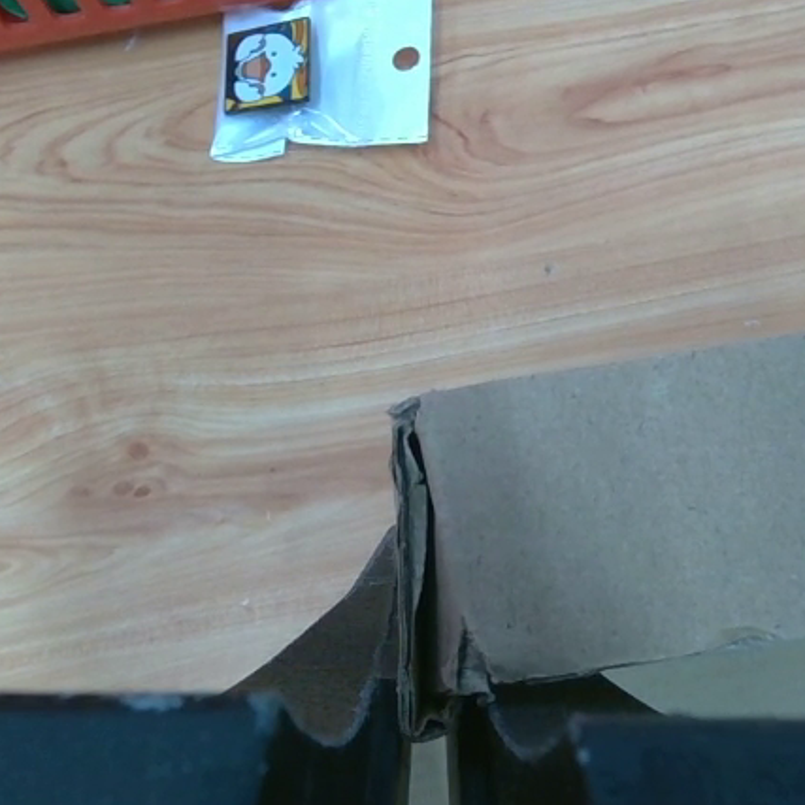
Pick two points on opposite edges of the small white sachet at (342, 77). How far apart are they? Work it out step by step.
Actual size ~ 6.1 cm
Opposite edges: (221, 77), (430, 77)
Apparent size = 430 - 221 = 209 px
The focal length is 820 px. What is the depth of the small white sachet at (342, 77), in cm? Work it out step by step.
Depth = focal length * actual size / apparent size = 820 * 6.1 / 209 = 23.9 cm
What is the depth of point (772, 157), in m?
0.232
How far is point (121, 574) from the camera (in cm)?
21.4
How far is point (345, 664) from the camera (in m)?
0.085
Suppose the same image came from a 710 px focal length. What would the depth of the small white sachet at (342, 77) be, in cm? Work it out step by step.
Depth = focal length * actual size / apparent size = 710 * 6.1 / 209 = 20.7 cm
